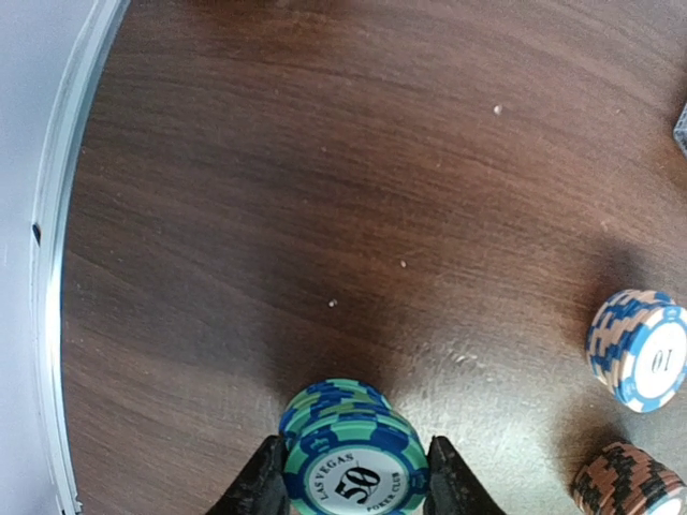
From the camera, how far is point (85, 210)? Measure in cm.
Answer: It's roughly 11.3 cm from the lens.
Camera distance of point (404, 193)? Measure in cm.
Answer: I'd say 11.2 cm.
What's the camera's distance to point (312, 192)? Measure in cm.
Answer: About 11.2 cm.
